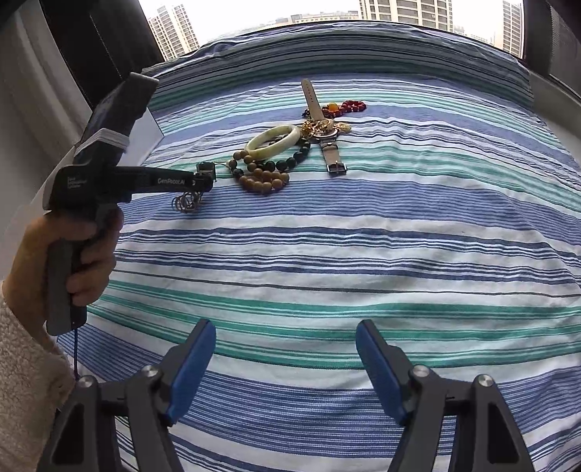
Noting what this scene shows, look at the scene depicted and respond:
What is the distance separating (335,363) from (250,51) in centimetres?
64.5

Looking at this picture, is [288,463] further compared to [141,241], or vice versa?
[141,241]

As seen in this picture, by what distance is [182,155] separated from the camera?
0.350 metres

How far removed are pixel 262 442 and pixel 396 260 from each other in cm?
17.2

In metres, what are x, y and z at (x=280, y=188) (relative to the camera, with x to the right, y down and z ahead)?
(-0.011, -0.051, 0.256)

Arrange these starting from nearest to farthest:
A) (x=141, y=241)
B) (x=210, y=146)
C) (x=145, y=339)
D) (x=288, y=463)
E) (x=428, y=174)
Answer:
(x=288, y=463) → (x=145, y=339) → (x=428, y=174) → (x=141, y=241) → (x=210, y=146)

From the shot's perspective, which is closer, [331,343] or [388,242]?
[331,343]

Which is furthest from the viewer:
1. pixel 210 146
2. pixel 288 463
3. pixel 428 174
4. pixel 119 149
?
pixel 210 146

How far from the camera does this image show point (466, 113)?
306 mm

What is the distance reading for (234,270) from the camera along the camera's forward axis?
20.7 centimetres

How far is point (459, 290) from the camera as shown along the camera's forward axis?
154 millimetres

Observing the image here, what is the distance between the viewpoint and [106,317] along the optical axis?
201mm

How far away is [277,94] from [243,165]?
0.818 ft

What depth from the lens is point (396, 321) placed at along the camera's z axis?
0.153 metres

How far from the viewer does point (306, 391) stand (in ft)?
0.448

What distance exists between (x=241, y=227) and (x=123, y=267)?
158 mm

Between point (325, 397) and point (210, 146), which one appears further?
point (210, 146)

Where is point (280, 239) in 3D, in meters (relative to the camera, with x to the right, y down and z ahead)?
(-0.009, 0.004, 0.216)

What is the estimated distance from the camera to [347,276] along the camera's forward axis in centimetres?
18.3

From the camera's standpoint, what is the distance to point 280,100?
0.411m

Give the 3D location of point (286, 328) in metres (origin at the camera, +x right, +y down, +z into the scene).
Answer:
(-0.003, 0.067, 0.167)

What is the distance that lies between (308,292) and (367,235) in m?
0.072

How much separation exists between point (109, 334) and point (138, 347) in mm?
51
